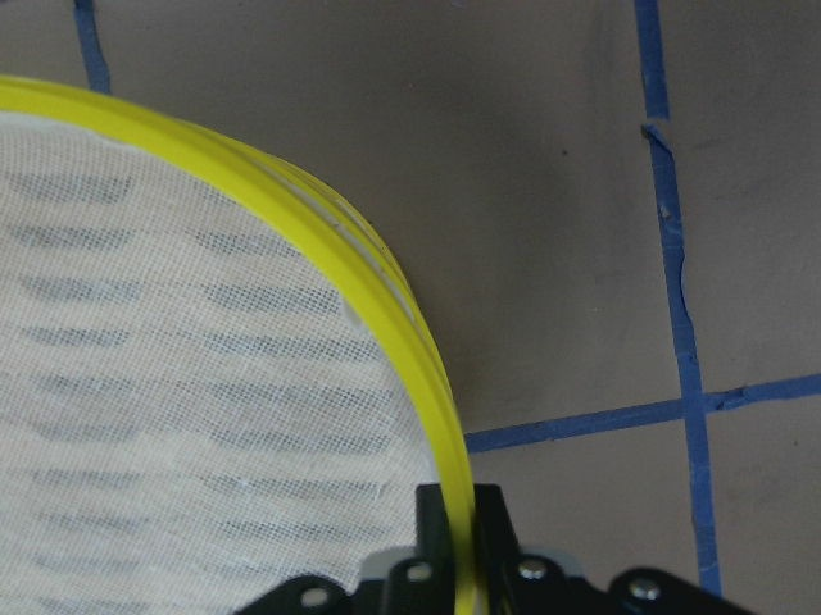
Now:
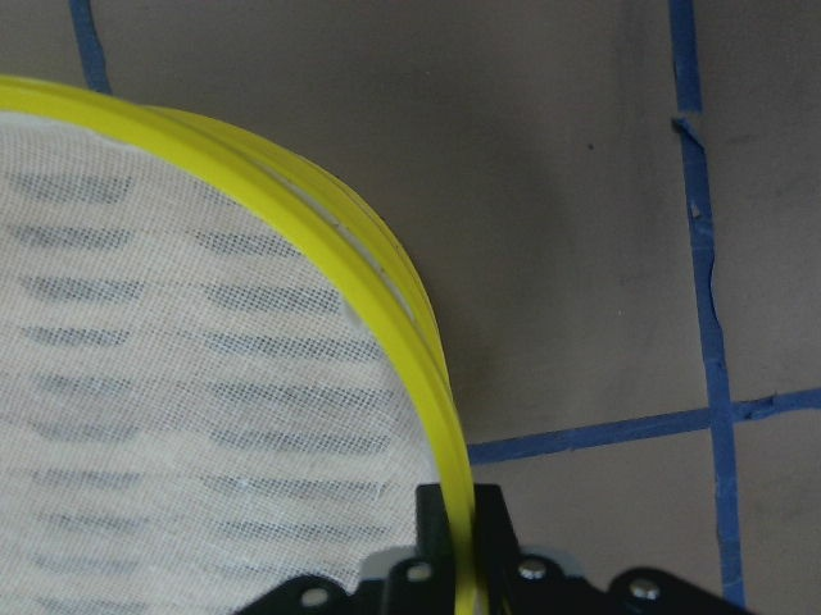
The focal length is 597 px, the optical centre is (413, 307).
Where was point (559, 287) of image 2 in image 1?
[538, 285]
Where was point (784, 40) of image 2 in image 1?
[746, 50]
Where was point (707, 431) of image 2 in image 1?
[681, 421]
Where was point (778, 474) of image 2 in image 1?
[749, 462]
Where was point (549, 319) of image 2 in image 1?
[529, 316]
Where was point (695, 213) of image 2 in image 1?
[665, 214]
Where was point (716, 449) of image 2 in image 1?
[689, 438]
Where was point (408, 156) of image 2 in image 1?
[393, 163]
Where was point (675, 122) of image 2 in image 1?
[644, 128]
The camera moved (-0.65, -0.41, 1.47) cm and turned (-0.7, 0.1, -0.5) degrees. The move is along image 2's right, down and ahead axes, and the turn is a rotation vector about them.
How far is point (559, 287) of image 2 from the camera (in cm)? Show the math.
Same point in image 1: (538, 285)
Lens distortion: small
With the camera's turn undone = (538, 285) rotated by (0.7, -0.1, 0.5) degrees = (537, 279)
Parallax in x = 537 - 559 = -22 px
Pixels from centre = 537 - 413 = 124 px
Depth = (focal length * move right - pixels from centre * move ahead) / parallax = (597 * (-0.65) - 124 * 1.47) / (-22) = (-388.05 - 182.28) / (-22) = -570.33 / (-22) = 25.9 cm
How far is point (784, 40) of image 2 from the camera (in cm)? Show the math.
Same point in image 1: (746, 50)
Lens distortion: small
With the camera's turn undone = (746, 50) rotated by (0.7, -0.1, 0.5) degrees = (749, 44)
Parallax in x = 749 - 784 = -35 px
Pixels from centre = 749 - 413 = 336 px
Depth = (focal length * move right - pixels from centre * move ahead) / parallax = (597 * (-0.65) - 336 * 1.47) / (-35) = (-388.05 - 493.92) / (-35) = -881.97 / (-35) = 25.2 cm
